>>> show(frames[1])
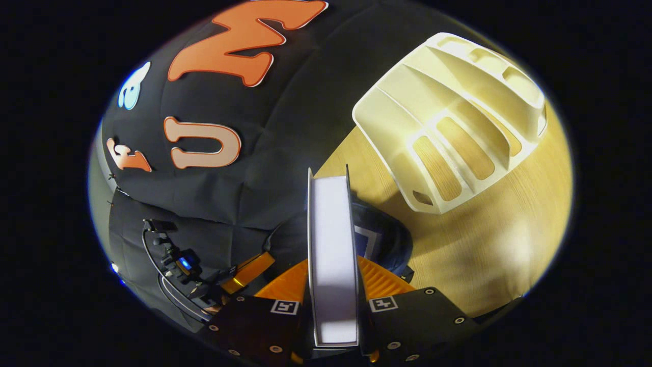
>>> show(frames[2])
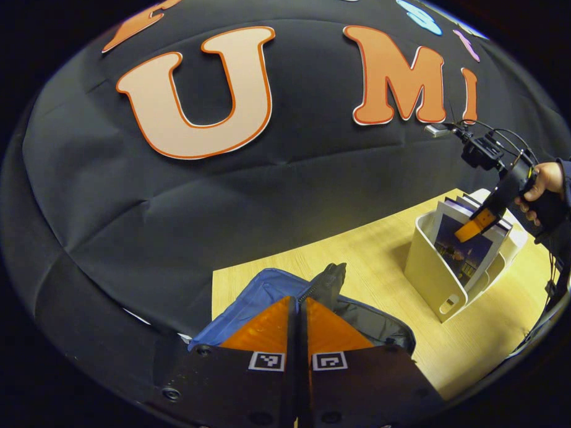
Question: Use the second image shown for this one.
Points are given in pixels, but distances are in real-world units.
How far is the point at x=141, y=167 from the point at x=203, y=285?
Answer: 46.7cm

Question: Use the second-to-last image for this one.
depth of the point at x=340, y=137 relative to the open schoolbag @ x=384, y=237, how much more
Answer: 25.7cm

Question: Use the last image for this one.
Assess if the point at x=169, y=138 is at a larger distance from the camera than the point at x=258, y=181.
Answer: no

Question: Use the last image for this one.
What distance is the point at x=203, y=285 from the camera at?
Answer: 59.3cm

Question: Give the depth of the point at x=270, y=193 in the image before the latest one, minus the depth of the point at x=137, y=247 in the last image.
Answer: 26.3cm

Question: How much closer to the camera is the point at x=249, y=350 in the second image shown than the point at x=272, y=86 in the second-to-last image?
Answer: 27.0cm

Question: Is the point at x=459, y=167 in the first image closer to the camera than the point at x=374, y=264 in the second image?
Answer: yes

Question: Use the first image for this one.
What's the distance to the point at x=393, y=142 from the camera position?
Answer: 34.0cm

